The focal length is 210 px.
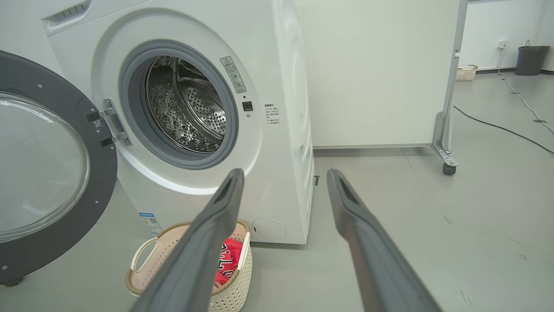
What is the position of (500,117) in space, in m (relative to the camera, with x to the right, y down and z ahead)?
(1.343, -0.308, 1.179)

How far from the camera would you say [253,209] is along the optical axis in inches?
22.44

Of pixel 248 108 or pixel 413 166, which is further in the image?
pixel 413 166

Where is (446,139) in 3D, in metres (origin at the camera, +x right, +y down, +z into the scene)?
(0.745, -0.130, 0.886)

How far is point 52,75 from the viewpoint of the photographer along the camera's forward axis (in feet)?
1.345

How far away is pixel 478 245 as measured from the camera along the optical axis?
52.4 cm

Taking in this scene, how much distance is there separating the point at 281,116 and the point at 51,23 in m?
0.551

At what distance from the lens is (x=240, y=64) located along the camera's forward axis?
407 millimetres

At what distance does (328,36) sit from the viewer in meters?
0.806

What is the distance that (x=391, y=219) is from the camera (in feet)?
2.164

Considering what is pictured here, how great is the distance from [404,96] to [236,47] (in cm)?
75.9

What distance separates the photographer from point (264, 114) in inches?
17.08

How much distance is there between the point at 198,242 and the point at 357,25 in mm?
953

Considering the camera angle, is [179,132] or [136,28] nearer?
[136,28]

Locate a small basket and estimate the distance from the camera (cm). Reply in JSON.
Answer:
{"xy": [466, 73], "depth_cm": 200.6}

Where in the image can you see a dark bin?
(529, 58)

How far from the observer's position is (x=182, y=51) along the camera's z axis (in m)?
0.421

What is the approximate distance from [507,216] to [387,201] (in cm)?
33.2

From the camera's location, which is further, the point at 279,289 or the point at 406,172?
the point at 406,172
